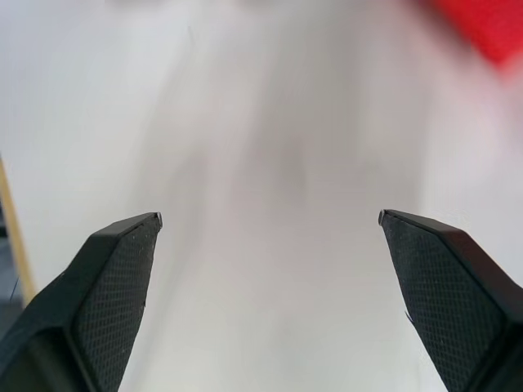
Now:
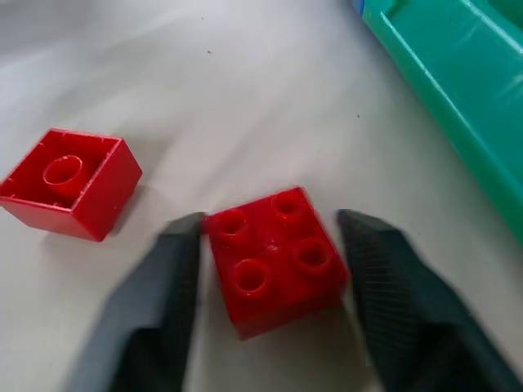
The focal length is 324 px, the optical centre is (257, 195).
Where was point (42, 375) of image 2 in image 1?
[133, 48]
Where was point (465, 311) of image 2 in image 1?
on the gripper
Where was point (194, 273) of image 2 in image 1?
on the gripper
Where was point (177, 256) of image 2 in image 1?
on the gripper
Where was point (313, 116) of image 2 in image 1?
out of view
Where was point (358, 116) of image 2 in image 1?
out of view
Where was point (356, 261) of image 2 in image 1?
on the gripper
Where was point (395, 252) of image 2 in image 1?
on the gripper
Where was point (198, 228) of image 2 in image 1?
on the gripper
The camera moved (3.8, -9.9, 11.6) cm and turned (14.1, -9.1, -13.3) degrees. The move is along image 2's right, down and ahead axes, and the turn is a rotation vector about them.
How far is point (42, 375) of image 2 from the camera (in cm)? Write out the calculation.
In image 1: (133, 48)
Lens distortion: small
Without the rotation = (133, 48) rotated by (-14.1, 9.1, 13.3) degrees = (220, 124)
Shift in y = 124 − 375 = -251 px
Pixels from centre = 124 − 195 = -71 px
Depth = (focal length × move down − pixels from centre × move ahead) ÷ shift = (324 × (-9.9) − (-71) × 11.6) ÷ (-251) = (-3207.6 − (-823.6)) ÷ (-251) = -2384 ÷ (-251) = 9.5 cm
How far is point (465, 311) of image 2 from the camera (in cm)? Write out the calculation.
In image 1: it moves with the camera, so can't triangulate
Depth ≈ 6.5 cm
